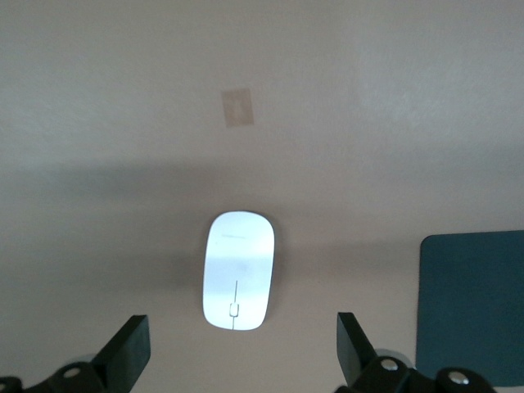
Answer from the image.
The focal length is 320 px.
Question: Jaw opening for the mouse? Roughly is fine.
Answer: 62 mm

